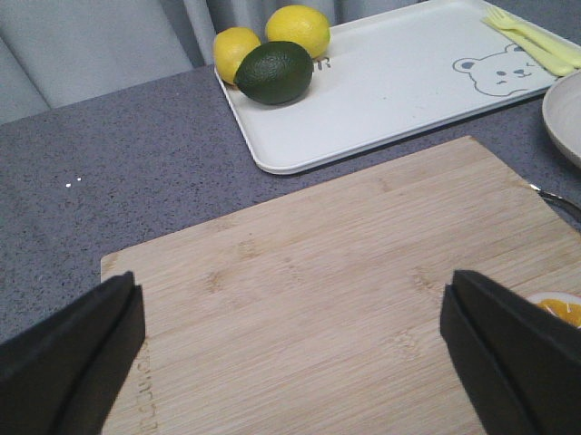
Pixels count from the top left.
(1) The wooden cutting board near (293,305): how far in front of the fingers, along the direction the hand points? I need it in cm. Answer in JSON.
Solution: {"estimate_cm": 15.3}
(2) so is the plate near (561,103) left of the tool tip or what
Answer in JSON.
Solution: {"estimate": false}
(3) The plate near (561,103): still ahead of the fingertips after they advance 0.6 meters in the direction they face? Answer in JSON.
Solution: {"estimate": false}
